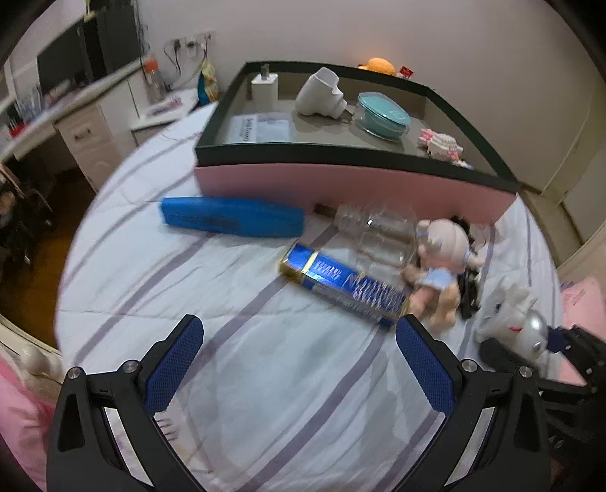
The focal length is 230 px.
A straight line from the doll near 435,256 to the blue case near 231,218 would be 0.14 metres long.
Of the two, point 379,379 and the doll near 435,256, the one nearest the camera is point 379,379.
The estimated depth of point 333,234 from the camera is 0.16 metres.
Seen from the camera, the blue case near 231,218 lies at a depth of 0.15 metres.
Of point 198,206 and point 204,348, nearest the camera position is point 204,348.
Of point 452,198 and the blue-and-gold box near 341,281, the camera is closer to the blue-and-gold box near 341,281.
